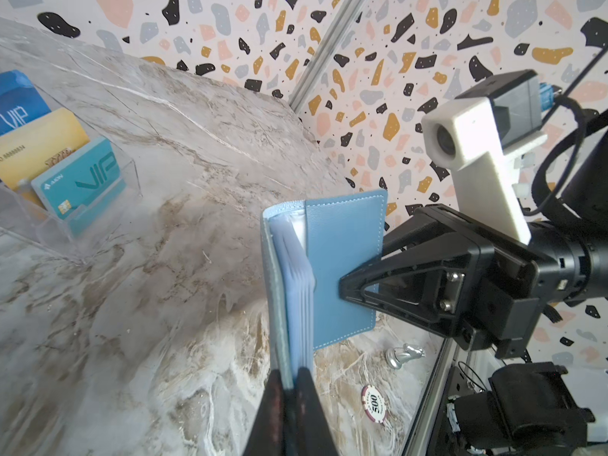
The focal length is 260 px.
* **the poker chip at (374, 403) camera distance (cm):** 32.5
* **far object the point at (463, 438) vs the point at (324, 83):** point at (324, 83)
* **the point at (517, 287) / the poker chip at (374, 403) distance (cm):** 25.3
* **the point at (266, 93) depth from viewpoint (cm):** 74.2
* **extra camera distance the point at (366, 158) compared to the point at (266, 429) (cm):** 68.4
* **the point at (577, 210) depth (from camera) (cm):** 17.5
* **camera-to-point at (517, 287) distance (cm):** 14.7
